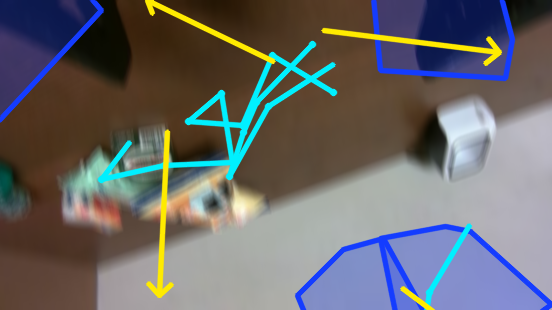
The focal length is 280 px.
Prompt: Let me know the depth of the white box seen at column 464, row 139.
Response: 0.456 metres

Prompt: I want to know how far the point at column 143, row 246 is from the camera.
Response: 0.608 metres

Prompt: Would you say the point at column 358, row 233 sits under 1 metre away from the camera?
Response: yes

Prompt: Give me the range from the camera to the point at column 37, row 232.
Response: 0.446 metres

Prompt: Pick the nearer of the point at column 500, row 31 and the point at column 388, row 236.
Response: the point at column 500, row 31

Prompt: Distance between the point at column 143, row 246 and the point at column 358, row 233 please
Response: 0.458 metres

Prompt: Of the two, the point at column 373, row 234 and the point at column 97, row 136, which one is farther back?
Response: the point at column 373, row 234

